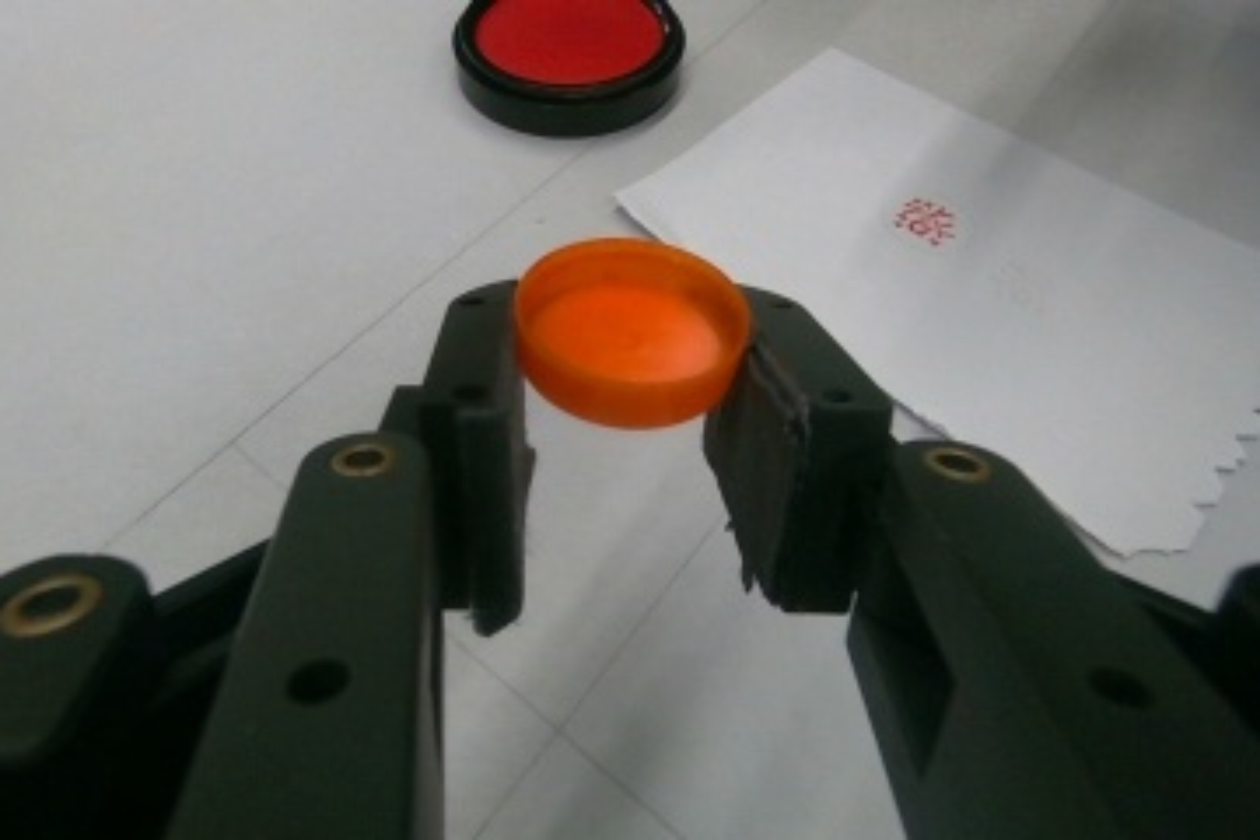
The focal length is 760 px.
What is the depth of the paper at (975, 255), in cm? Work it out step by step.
Physical span ≈ 14.7 cm
Edges: (752, 106), (1247, 436)
Apparent span = √((1247 − 752)² + (436 − 106)²) = 595 px
Depth = focal length × physical span / apparent span = 760 × 14.7 / 595 = 18.8 cm
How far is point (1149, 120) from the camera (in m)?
0.223
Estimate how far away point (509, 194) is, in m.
0.206
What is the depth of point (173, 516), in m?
0.155
